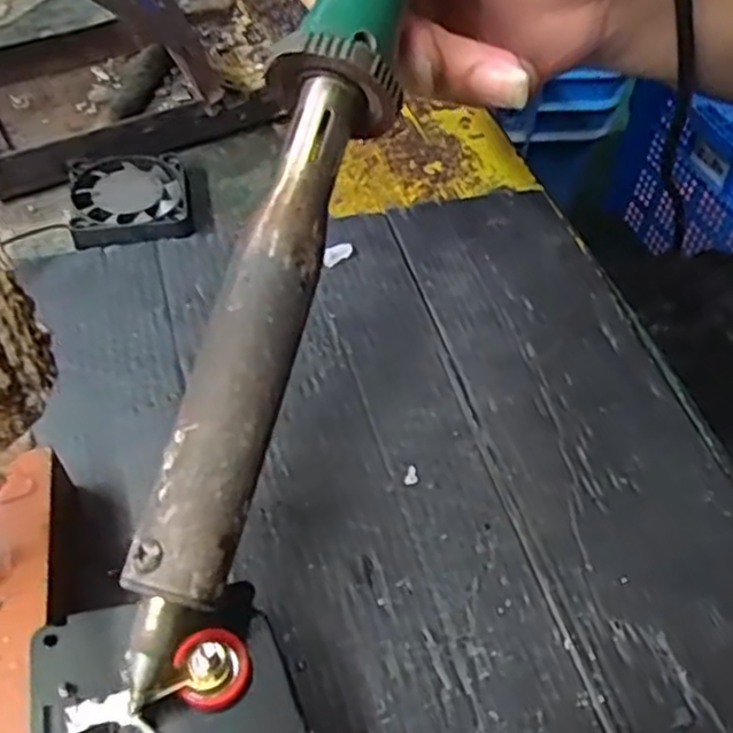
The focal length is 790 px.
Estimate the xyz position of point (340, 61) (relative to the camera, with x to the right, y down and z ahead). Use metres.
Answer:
(-0.006, -0.069, 0.178)

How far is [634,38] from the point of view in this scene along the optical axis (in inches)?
10.89

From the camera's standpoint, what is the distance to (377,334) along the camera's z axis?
0.259 metres

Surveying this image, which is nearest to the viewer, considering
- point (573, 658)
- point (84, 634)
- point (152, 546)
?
point (152, 546)

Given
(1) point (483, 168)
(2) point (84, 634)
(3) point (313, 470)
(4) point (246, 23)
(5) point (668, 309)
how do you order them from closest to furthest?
1. (2) point (84, 634)
2. (3) point (313, 470)
3. (1) point (483, 168)
4. (4) point (246, 23)
5. (5) point (668, 309)

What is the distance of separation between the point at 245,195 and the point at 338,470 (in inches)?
5.09

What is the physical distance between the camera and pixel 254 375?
0.166m

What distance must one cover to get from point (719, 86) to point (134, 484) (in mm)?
287

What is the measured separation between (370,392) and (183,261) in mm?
87

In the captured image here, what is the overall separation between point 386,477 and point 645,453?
3.11 inches

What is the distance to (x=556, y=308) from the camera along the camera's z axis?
0.268 meters

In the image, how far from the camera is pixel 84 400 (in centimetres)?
23.7

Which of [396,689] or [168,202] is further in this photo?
[168,202]

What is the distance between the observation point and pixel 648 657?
198 mm

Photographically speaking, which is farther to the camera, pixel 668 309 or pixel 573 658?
pixel 668 309

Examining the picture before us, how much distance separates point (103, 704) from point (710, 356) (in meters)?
0.323

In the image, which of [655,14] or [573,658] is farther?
[655,14]

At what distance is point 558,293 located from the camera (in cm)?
27.3

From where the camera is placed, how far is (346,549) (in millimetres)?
214

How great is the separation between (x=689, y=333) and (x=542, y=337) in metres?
0.184

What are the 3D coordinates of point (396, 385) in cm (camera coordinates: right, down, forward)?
(1.0, 0.6, 24.6)

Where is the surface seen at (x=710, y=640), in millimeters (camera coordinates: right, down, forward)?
(89, 71, 200)

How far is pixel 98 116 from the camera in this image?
0.323 metres
